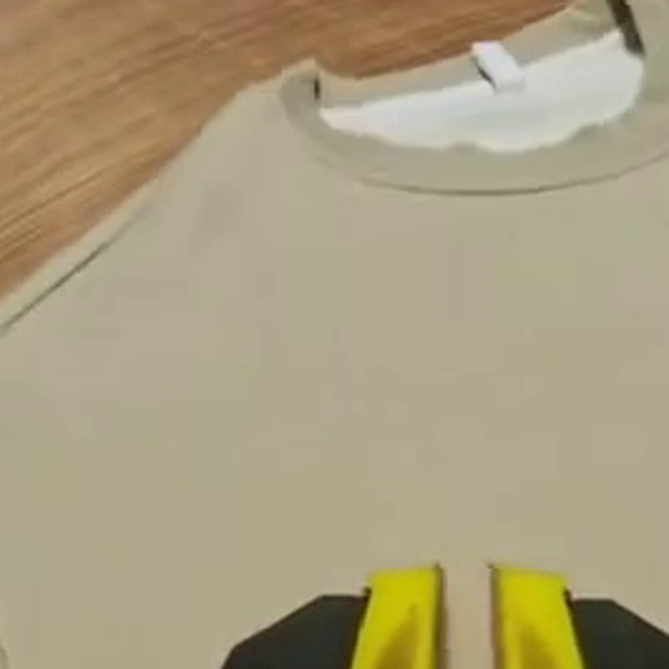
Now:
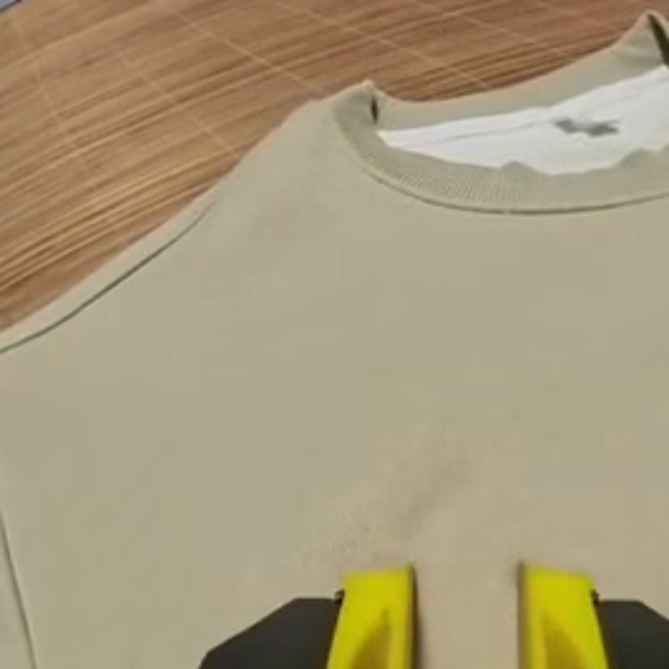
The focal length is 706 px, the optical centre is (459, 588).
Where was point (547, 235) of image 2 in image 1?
[499, 217]
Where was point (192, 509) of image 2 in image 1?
[154, 514]
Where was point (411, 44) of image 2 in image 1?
[358, 15]
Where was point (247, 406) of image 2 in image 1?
[203, 405]
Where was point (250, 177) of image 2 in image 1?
[197, 164]
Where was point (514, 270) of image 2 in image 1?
[466, 255]
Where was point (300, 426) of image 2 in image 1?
[257, 425]
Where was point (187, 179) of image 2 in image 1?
[134, 165]
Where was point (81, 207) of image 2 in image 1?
[28, 197]
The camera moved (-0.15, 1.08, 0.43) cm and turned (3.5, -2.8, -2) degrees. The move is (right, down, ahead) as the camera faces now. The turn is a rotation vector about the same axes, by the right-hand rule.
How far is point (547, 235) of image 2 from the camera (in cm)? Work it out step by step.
Same point in image 1: (499, 217)
Lens distortion: too large to triangulate
Depth by eye ≈ 26.1 cm
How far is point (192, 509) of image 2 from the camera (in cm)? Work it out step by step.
Same point in image 1: (154, 514)
Lens distortion: too large to triangulate
Depth by eye ≈ 20.7 cm
